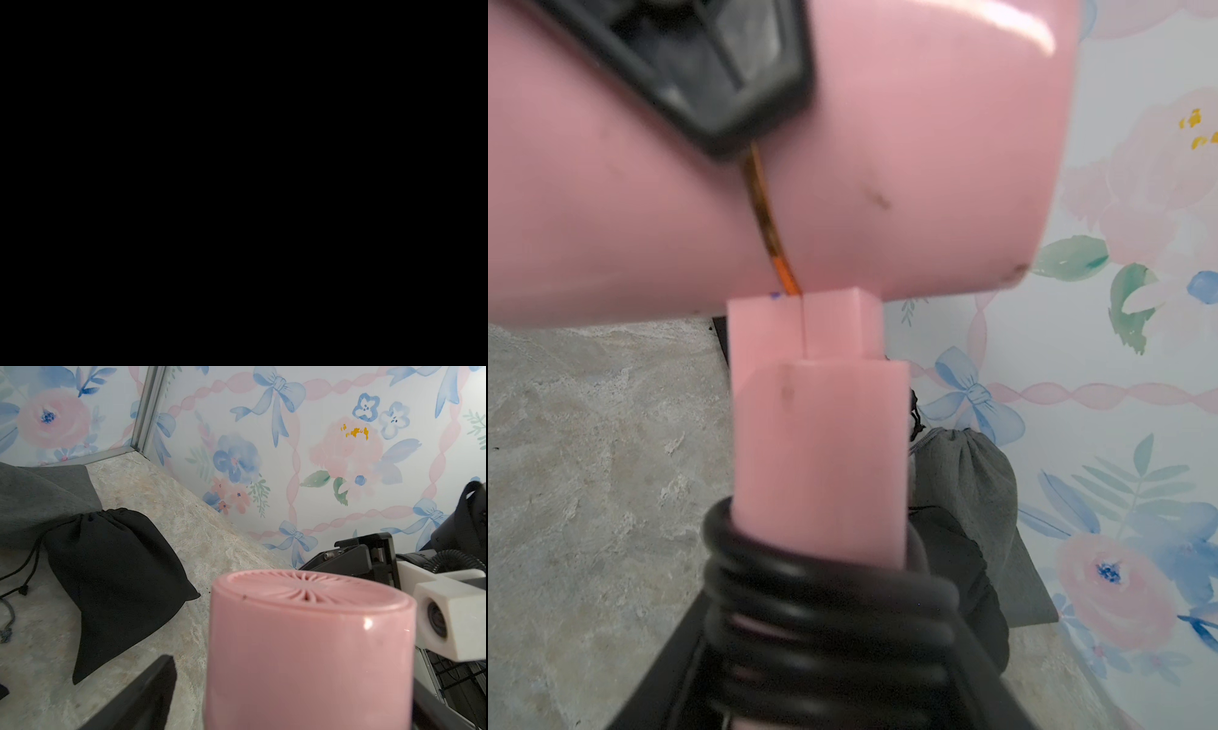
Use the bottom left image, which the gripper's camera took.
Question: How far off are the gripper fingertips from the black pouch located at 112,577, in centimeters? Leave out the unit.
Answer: 29.0

